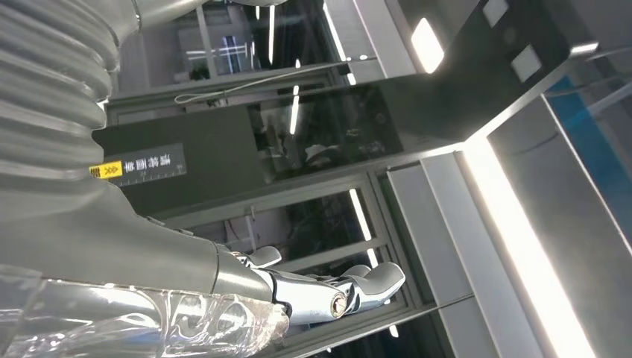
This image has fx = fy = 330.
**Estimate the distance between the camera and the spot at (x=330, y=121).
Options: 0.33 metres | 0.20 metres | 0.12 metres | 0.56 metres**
0.56 metres

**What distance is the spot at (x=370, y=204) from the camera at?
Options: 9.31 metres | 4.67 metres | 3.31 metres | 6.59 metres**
3.31 metres

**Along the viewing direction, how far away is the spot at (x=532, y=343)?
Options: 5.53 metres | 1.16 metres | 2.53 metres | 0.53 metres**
2.53 metres

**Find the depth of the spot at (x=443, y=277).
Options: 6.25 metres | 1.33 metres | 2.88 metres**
2.88 metres

